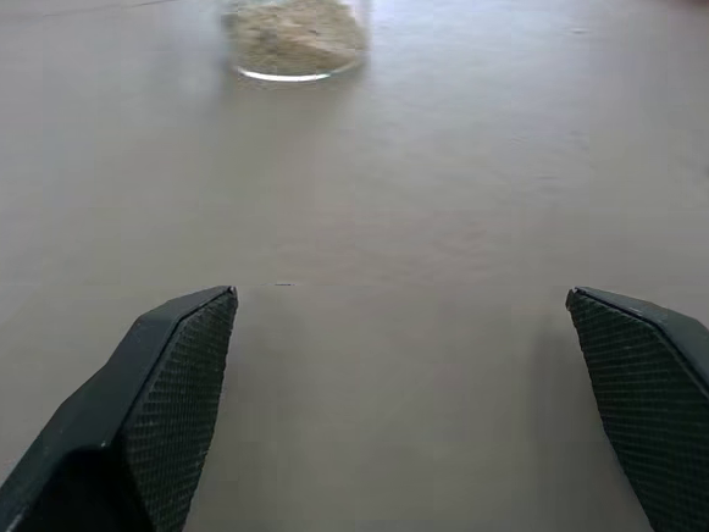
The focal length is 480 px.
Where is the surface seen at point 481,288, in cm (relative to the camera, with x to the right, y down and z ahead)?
(3.1, 0.5, 11.9)

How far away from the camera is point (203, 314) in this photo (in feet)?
0.27

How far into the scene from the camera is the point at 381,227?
0.13m

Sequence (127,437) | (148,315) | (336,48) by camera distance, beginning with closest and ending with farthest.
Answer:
(127,437) < (148,315) < (336,48)

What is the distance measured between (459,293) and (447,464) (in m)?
0.04

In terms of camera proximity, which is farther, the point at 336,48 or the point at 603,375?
the point at 336,48

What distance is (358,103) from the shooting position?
183 millimetres

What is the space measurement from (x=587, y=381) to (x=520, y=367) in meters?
0.01

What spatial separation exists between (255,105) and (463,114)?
77mm

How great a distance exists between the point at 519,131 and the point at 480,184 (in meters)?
0.03

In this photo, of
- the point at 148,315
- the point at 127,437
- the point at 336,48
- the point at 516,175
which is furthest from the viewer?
the point at 336,48

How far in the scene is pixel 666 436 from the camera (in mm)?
70

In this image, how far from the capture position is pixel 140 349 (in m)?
0.07

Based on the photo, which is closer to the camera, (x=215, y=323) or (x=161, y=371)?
(x=161, y=371)

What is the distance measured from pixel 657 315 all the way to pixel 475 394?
3.7cm

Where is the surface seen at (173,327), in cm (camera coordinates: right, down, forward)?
(-2.7, 0.9, 7.5)

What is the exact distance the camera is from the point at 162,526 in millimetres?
66

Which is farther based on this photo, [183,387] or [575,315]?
[575,315]

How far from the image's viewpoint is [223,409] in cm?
9.8

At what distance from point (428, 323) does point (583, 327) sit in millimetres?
32

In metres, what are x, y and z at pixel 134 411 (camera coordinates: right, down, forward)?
(-0.027, 0.018, 0.060)

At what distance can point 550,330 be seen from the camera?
0.363 ft

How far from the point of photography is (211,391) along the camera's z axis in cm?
8.5
